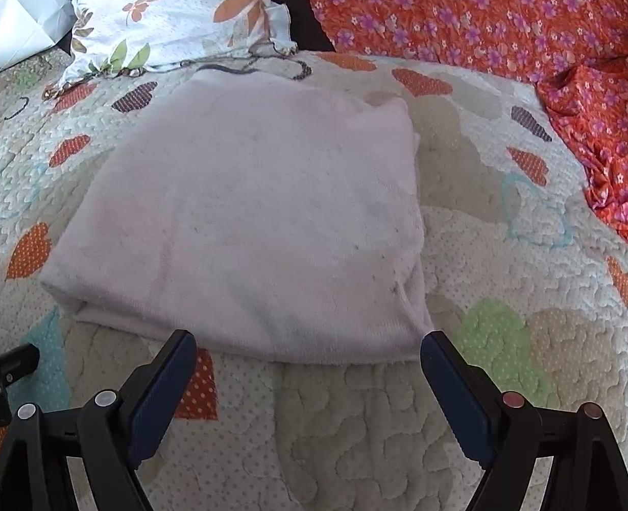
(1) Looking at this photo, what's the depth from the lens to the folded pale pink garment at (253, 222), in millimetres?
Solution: 166 millimetres
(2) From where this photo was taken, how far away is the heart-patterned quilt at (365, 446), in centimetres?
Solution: 12.7 centimetres
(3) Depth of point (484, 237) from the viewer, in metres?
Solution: 0.220 metres
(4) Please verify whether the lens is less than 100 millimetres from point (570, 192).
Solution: no
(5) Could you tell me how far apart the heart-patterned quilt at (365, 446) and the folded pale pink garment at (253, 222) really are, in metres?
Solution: 0.128 metres
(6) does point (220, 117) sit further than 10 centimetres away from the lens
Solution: yes
